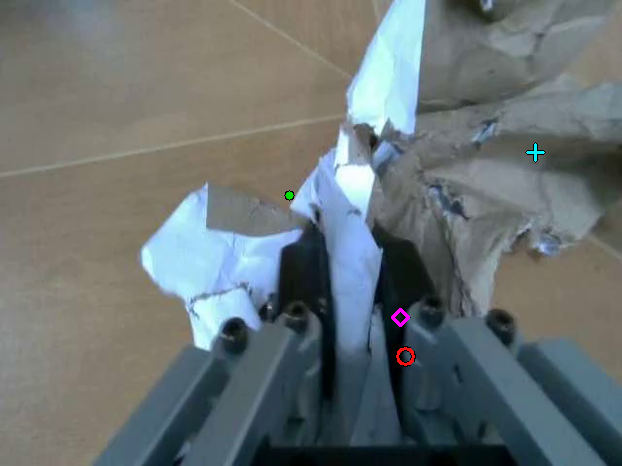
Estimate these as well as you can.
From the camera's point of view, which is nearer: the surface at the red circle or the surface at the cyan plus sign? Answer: the surface at the red circle
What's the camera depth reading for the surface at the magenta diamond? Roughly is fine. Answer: 9 centimetres
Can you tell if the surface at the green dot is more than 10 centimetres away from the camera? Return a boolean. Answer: true
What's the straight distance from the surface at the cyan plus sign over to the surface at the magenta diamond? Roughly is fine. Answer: 10 centimetres
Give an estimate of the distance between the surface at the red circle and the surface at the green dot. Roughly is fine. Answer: 9 centimetres
